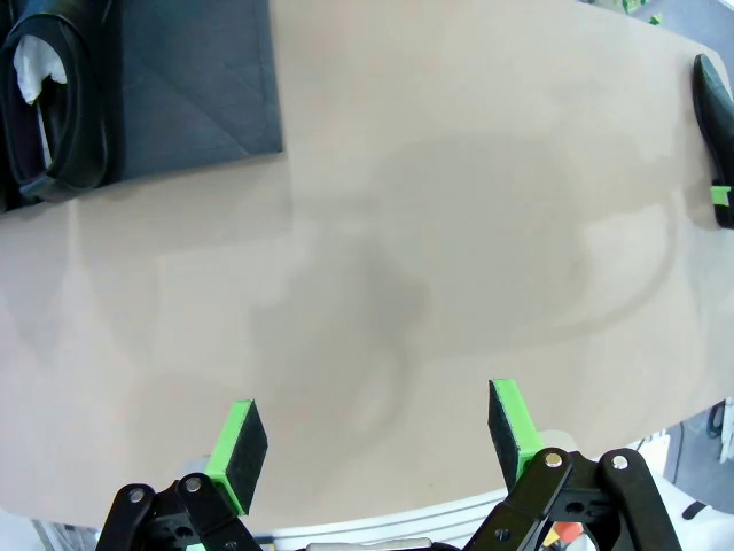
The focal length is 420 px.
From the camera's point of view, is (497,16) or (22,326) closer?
(22,326)

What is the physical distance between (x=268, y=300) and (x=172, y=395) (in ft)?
0.461

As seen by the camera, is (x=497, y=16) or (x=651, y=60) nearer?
(x=497, y=16)

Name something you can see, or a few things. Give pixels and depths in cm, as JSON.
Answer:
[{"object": "stuffed shoe", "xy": [59, 105], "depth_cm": 23.1}]

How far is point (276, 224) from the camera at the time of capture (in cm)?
37.6

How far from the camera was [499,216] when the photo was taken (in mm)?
409

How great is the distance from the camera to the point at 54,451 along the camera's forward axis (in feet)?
1.159

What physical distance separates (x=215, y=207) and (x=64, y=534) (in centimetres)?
48.2

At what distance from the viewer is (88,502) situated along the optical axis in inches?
14.32

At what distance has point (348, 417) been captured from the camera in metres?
0.403

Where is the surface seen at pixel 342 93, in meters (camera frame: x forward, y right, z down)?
(0.374, -0.025, -0.182)

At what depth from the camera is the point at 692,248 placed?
460mm

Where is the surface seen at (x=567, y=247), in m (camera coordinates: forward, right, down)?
(0.425, 0.220, -0.038)

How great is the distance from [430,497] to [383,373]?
0.165m

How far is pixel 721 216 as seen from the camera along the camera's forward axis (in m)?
0.454

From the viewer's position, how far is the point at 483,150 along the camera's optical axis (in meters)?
0.400

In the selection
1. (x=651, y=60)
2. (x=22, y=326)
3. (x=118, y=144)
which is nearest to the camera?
(x=118, y=144)

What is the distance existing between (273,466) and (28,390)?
297 millimetres
